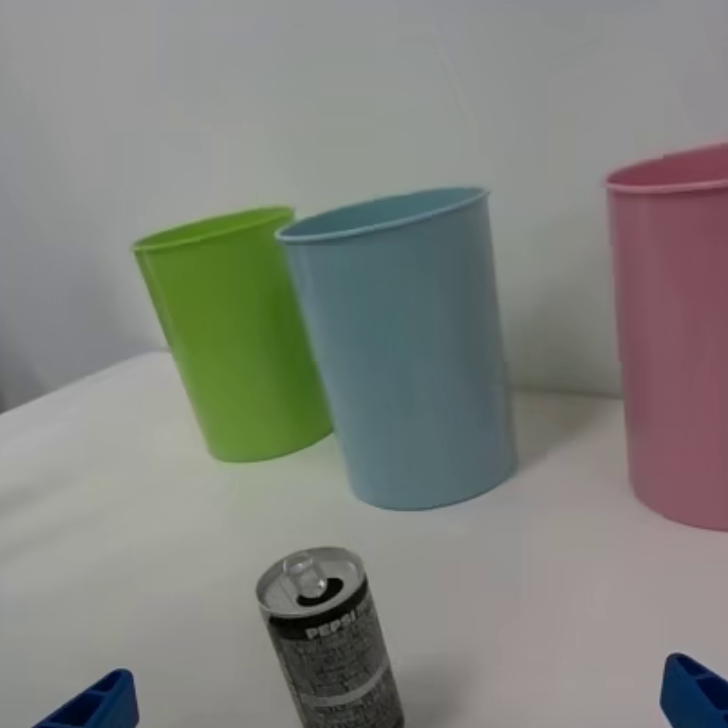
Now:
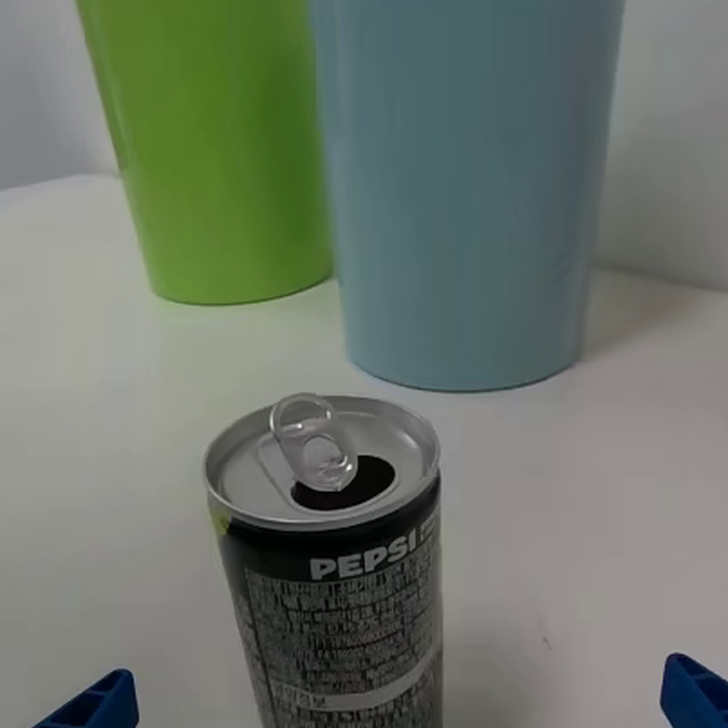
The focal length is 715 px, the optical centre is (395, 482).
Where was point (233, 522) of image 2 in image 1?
[271, 617]
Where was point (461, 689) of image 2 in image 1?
[416, 698]
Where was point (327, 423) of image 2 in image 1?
[311, 564]
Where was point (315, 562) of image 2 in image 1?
[308, 630]
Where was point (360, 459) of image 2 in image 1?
[327, 579]
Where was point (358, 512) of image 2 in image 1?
[326, 604]
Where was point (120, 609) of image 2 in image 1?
[216, 679]
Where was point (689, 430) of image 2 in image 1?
[578, 517]
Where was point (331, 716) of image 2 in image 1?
[331, 709]
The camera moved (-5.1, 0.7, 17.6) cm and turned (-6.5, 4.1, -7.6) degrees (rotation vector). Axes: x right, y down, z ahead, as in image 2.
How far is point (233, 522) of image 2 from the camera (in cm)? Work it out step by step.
Same point in image 1: (271, 617)
Lens distortion: small
Corrected for the turn = (271, 617) rotated by (6.5, -4.1, 7.6) degrees = (208, 515)
Parallax in x = 208 - 233 = -25 px
Pixels from centre = 208 - 395 = -187 px
Depth = (focal length × move right - pixels from centre × move ahead) / parallax = (715 × (-5.1) - (-187) × 17.6) / (-25) = (-3646.5 - (-3291.2)) / (-25) = -355.3 / (-25) = 14.2 cm
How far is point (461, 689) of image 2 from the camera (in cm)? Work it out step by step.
Same point in image 1: (416, 698)
Lens distortion: small
Corrected for the turn = (416, 698) rotated by (6.5, -4.1, 7.6) degrees = (342, 610)
Parallax in x = 342 - 461 = -119 px
Pixels from centre = 342 - 395 = -53 px
Depth = (focal length × move right - pixels from centre × move ahead) / parallax = (715 × (-5.1) - (-53) × 17.6) / (-119) = (-3646.5 - (-932.8)) / (-119) = -2713.7 / (-119) = 22.8 cm
